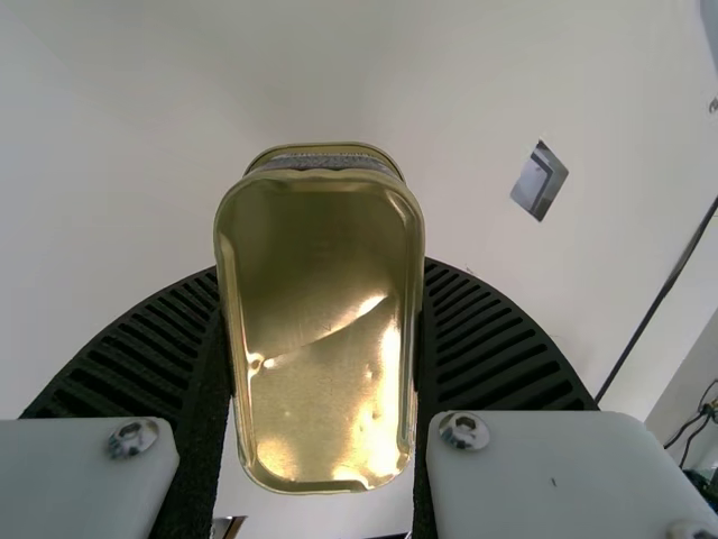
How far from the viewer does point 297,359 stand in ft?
0.360

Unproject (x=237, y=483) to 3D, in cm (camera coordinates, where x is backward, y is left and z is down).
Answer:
(-30.8, 8.6, 15.6)

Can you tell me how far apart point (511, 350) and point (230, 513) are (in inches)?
12.02

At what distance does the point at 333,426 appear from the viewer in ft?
0.380

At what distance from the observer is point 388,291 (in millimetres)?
105

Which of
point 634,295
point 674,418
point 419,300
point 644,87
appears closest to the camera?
point 419,300

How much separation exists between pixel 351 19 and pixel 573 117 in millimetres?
226

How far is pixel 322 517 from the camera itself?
14.99 inches

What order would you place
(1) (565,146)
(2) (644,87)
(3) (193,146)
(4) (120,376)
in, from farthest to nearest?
(2) (644,87)
(1) (565,146)
(3) (193,146)
(4) (120,376)

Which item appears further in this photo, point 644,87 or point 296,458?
point 644,87

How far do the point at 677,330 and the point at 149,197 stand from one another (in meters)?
0.840

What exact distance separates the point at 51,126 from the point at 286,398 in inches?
6.07

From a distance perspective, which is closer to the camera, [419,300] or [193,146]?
[419,300]

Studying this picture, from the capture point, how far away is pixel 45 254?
192mm

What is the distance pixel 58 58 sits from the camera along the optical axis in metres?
0.171

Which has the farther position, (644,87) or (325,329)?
(644,87)

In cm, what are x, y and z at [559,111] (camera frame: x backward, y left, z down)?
(-34.8, -16.0, -12.1)

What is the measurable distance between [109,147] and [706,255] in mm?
803

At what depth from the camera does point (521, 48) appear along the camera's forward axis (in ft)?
0.988

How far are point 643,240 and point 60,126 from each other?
1.907 feet

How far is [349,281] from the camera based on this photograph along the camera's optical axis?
104 millimetres

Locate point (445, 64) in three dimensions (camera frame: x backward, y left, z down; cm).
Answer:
(-27.2, -5.4, -12.3)

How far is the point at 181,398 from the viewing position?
8.3cm
